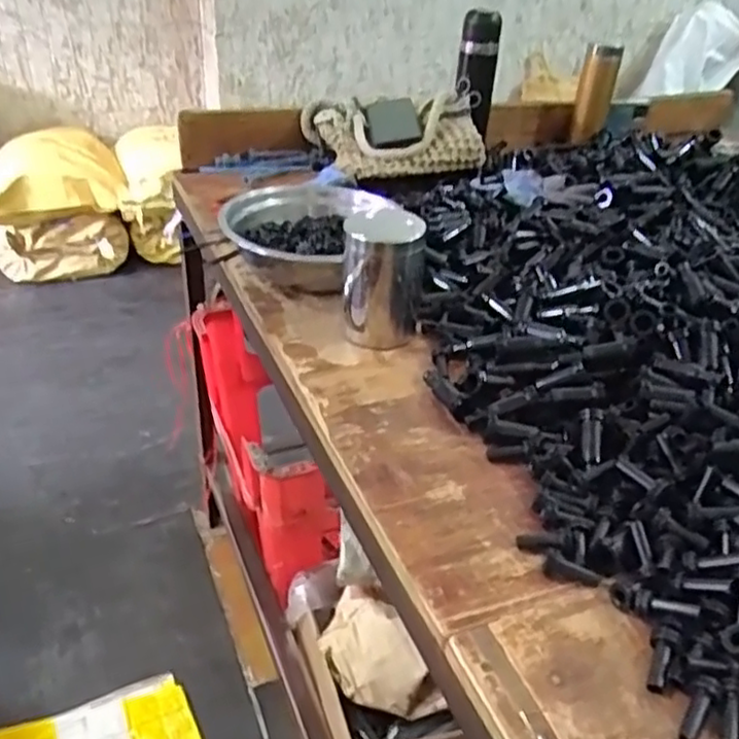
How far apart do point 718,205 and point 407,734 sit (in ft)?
2.629

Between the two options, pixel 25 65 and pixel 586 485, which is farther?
pixel 25 65

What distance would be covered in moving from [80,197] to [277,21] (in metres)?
0.974

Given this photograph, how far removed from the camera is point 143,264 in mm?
2321

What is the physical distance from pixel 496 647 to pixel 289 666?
0.748 meters

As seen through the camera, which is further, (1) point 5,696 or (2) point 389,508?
(1) point 5,696

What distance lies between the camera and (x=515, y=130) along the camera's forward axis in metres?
1.242

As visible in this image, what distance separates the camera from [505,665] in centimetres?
42.9

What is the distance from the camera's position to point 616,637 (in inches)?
17.70

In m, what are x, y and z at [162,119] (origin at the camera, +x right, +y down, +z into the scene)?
(-0.729, -0.877, 2.513)

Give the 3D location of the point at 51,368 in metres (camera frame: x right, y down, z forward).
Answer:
(-0.789, -0.001, 1.778)

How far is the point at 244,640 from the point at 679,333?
0.945 meters

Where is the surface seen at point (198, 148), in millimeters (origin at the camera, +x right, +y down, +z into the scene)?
(-268, -345, 1118)

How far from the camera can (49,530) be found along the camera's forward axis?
1.431m

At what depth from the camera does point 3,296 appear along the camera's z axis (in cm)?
214.0

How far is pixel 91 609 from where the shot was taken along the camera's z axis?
131.5 centimetres

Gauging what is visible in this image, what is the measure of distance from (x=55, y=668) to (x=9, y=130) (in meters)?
1.949

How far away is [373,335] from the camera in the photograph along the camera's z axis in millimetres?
724

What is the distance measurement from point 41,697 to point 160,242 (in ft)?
4.745

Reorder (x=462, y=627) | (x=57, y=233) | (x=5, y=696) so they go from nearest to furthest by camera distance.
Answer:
(x=462, y=627) < (x=5, y=696) < (x=57, y=233)

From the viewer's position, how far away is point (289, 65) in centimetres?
253.6

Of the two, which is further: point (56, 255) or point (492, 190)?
point (56, 255)

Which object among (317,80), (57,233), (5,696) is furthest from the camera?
(317,80)
